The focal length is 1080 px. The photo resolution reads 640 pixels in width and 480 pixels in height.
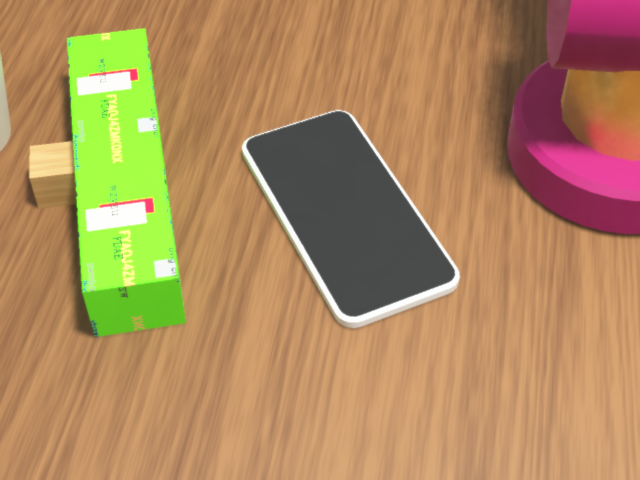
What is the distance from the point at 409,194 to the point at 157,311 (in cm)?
16.4

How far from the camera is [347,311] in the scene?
554 millimetres

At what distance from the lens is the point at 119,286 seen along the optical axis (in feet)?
1.727

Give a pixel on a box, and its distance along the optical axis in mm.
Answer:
[121,187], 568 mm

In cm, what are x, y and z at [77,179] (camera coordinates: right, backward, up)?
(-12.9, -57.2, 3.2)

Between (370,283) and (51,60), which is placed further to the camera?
(51,60)

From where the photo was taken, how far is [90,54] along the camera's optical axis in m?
0.637

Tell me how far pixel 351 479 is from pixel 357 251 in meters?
0.131

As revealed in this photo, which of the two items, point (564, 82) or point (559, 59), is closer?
point (559, 59)

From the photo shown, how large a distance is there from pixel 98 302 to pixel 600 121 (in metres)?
0.280

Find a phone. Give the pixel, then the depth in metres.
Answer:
[349,219], 0.595 metres

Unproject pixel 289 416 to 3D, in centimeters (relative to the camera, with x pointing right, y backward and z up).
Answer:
(-1.5, -52.4, -8.6)

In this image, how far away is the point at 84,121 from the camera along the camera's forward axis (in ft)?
1.969

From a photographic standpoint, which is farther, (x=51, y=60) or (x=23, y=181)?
(x=51, y=60)

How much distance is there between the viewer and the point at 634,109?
0.560 metres

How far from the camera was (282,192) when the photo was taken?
0.608m

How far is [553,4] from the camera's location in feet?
1.852

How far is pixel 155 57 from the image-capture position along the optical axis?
27.37 inches

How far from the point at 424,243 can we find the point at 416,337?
5.7 cm
